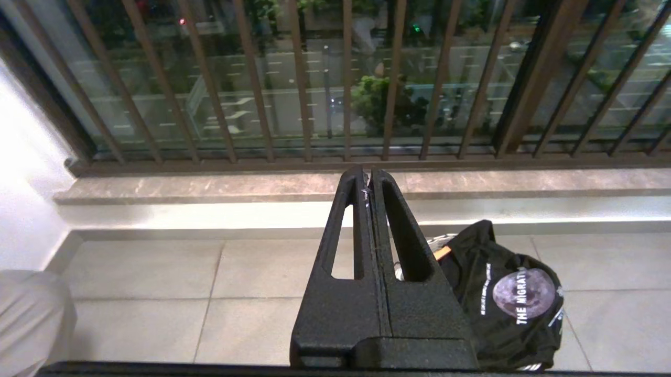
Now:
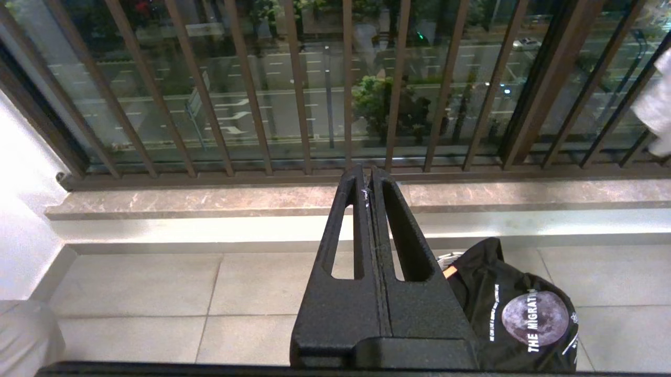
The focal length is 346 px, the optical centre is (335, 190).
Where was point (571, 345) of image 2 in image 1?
[557, 317]
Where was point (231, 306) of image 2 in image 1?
[233, 290]
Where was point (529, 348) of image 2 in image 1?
[518, 321]
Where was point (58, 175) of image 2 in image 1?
[66, 161]
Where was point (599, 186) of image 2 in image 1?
[589, 175]
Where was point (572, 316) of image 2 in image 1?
[558, 290]
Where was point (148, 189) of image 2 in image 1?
[153, 175]
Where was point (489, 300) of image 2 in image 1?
[481, 277]
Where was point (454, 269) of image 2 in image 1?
[448, 249]
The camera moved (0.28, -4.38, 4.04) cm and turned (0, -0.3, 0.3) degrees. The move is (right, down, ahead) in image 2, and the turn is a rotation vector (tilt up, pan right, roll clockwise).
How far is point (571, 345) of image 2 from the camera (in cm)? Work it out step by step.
In image 1: (557, 317)
Lens distortion: small
With the camera's turn undone = (557, 317) rotated by (0, 0.3, -0.3) degrees = (560, 316)
Shift in y = 316 − 345 = -29 px
Pixels from centre = 316 − 190 = 126 px
Depth = (focal length × move down − pixels from centre × move ahead) ÷ shift = (346 × (-4.38) − 126 × 4.04) ÷ (-29) = (-1515.48 − 509.04) ÷ (-29) = -2024.52 ÷ (-29) = 69.8 cm
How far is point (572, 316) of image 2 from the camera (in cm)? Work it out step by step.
In image 1: (558, 290)
Lens distortion: small
With the camera's turn undone = (558, 290) rotated by (0, 0.3, -0.3) degrees = (561, 289)
Shift in y = 289 − 316 = -27 px
Pixels from centre = 289 − 190 = 99 px
Depth = (focal length × move down − pixels from centre × move ahead) ÷ shift = (346 × (-4.38) − 99 × 4.04) ÷ (-27) = (-1515.48 − 399.96) ÷ (-27) = -1915.44 ÷ (-27) = 70.9 cm
